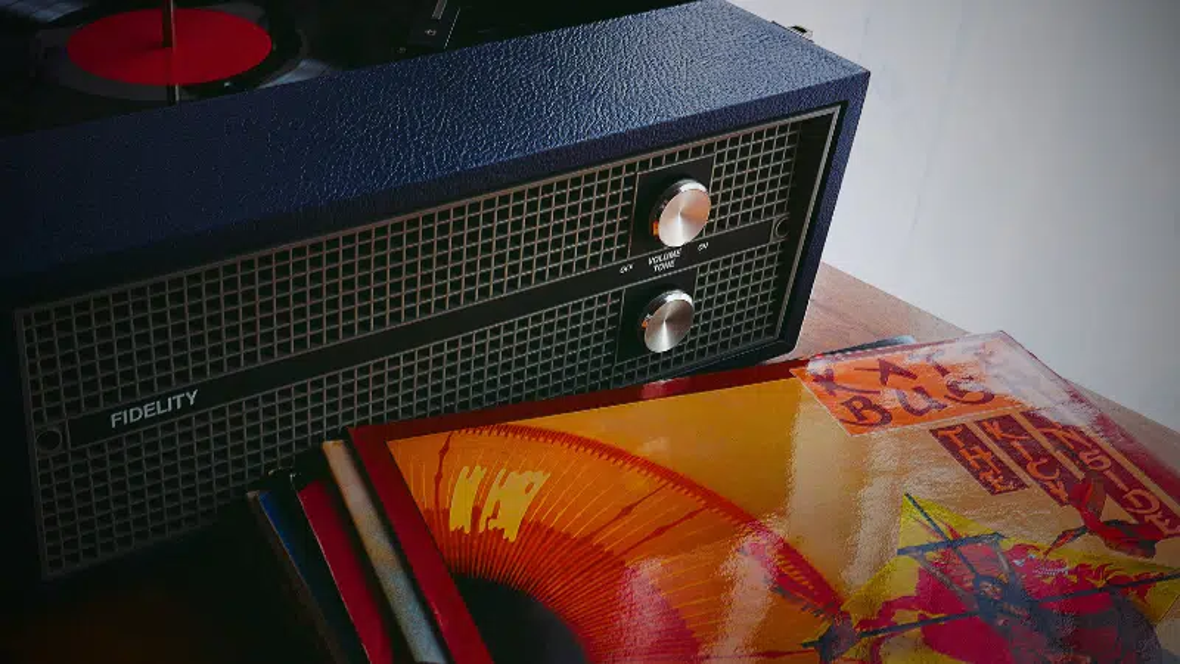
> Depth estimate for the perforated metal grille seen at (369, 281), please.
I'd estimate 89.4 centimetres.
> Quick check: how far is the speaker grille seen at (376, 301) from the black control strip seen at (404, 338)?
They're about 2.6 centimetres apart.
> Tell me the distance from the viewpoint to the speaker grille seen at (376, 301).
90.4 centimetres from the camera.
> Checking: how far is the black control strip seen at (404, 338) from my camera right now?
About 92.2 centimetres.
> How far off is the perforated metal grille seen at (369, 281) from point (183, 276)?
Straight line: 8.8 centimetres.
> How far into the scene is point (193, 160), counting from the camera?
It's 85.9 centimetres away.
